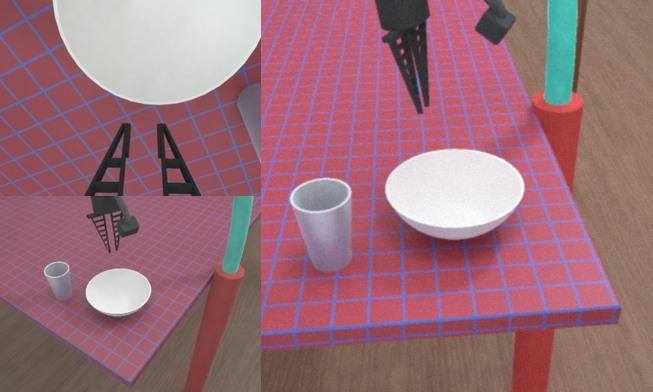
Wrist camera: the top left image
direct distance the bowl at (160, 44)–point (255, 113): 124 millimeters
camera range to the bowl at (160, 44): 250 millimeters
3D dist point (209, 2) to point (32, 125): 271 millimeters
